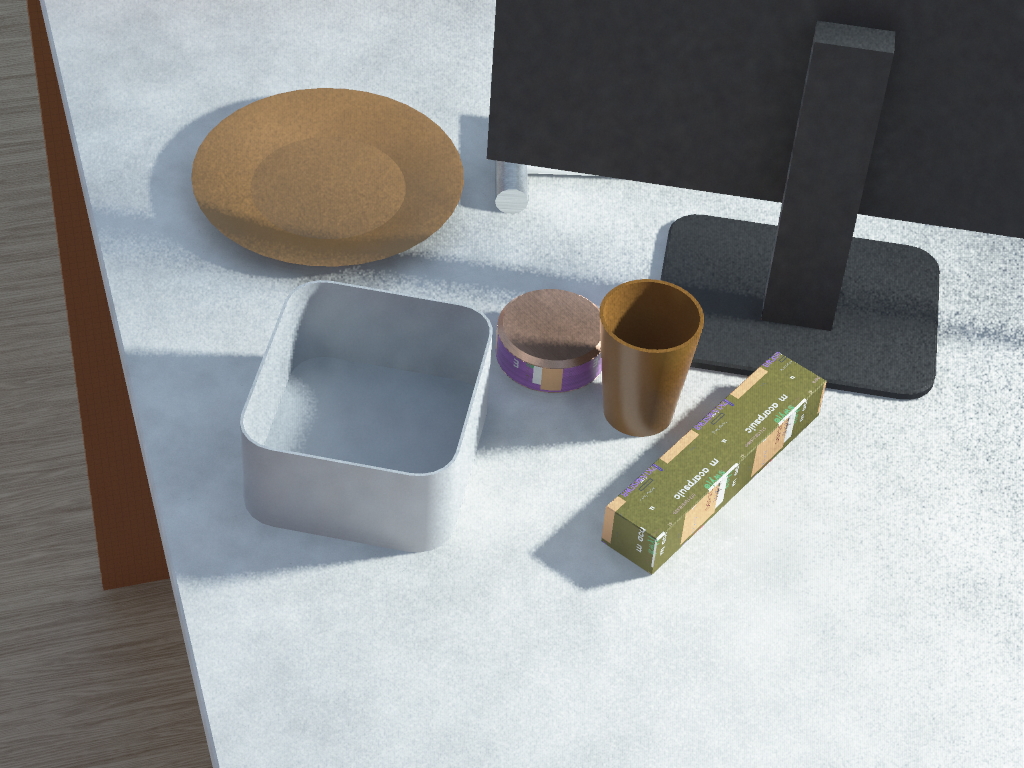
At what distance from the camera does the monitor at 792,139 appear?
I'd estimate 1.60 m.
Estimate the distance between the camera and the can at 550,341.
Maybe 1.64 m.
Please tell me the depth of the cup at 642,373 as seen from the camera.
Close to 1.56 m.
